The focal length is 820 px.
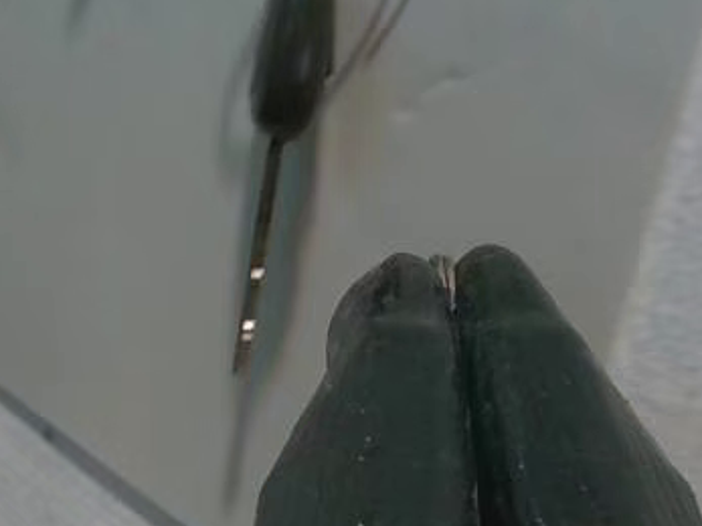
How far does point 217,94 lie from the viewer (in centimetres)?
18.2

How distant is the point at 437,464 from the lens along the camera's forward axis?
0.206 feet

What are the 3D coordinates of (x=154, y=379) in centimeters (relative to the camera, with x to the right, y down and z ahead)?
(-5.1, 3.0, 21.7)

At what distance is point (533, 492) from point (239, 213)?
0.429 ft

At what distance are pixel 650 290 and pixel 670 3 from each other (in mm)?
44

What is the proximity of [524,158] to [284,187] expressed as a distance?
56 millimetres

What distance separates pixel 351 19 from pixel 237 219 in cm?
5.3

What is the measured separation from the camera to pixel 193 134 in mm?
190

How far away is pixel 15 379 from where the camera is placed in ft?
0.890

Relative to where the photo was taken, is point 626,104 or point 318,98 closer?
point 626,104

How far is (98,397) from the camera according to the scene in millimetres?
239

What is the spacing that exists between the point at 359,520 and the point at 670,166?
88 millimetres

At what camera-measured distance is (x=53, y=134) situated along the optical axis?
9.02 inches

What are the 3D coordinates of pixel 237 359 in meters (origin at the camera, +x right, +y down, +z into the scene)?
(-0.026, 0.022, 0.191)

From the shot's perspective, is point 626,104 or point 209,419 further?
point 209,419

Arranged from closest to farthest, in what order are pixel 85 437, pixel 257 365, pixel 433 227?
pixel 433 227
pixel 257 365
pixel 85 437

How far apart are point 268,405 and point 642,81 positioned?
0.108 metres

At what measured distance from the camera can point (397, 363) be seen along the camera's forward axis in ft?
0.237

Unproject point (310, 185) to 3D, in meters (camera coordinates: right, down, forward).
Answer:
(-0.008, -0.016, 0.168)

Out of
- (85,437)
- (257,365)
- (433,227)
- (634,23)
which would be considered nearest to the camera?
(634,23)

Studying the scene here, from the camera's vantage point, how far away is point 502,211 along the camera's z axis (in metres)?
0.141

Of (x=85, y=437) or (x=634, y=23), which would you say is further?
(x=85, y=437)

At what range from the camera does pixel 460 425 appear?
68mm
